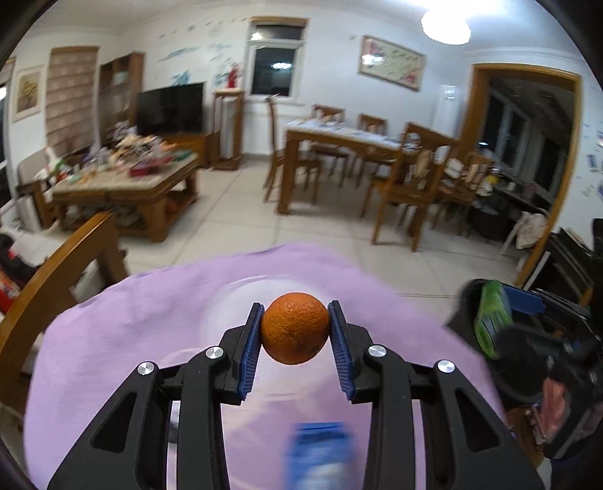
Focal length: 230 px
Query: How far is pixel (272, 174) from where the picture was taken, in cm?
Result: 215.5 cm.
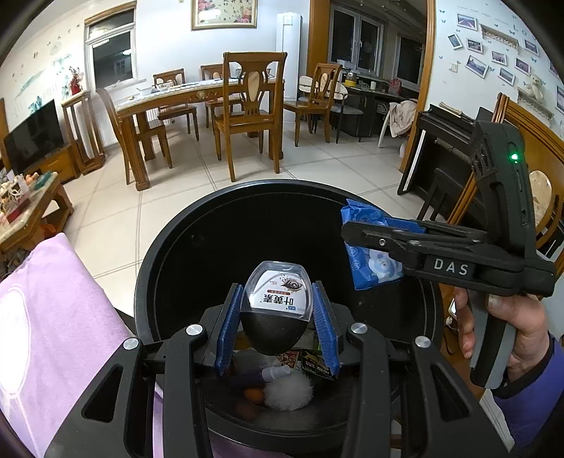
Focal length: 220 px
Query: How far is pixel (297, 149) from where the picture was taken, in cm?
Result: 220.8 cm.
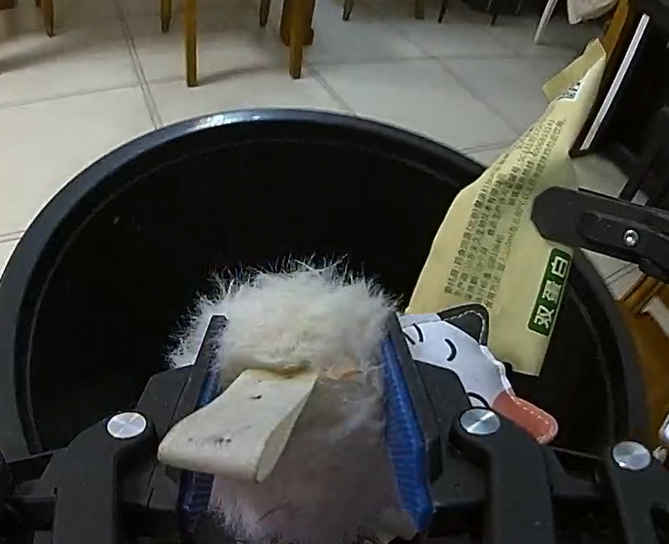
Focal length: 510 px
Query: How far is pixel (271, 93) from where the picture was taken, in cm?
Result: 165.5 cm.
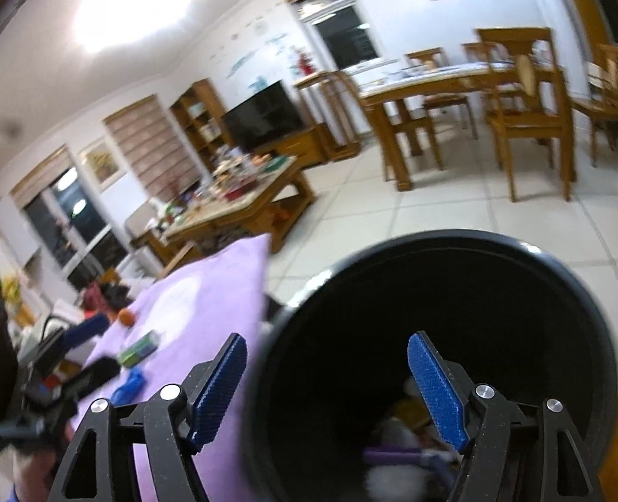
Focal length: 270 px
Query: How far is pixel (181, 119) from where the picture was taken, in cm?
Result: 369.0 cm.
